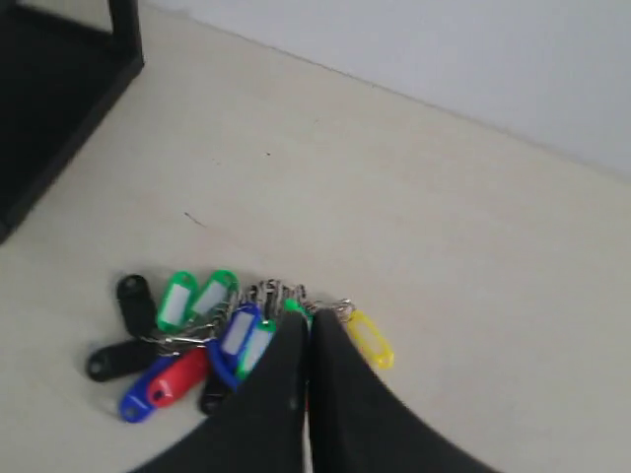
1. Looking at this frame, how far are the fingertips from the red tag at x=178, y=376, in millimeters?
Around 236 millimeters.
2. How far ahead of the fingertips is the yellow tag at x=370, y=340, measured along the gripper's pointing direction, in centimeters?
Around 22 centimeters.
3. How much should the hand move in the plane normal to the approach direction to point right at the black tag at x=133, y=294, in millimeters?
126 millimeters left, 103 millimeters down.
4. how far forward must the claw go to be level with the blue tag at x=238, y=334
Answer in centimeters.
Around 19 centimeters.
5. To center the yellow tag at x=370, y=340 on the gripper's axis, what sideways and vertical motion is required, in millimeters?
47 millimeters right, 154 millimeters down.
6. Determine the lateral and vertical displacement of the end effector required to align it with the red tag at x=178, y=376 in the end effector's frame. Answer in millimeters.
87 millimeters left, 142 millimeters down.
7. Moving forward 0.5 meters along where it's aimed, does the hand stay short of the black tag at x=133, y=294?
No.
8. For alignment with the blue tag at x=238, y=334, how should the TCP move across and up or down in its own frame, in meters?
0.05 meters left, 0.12 meters down.
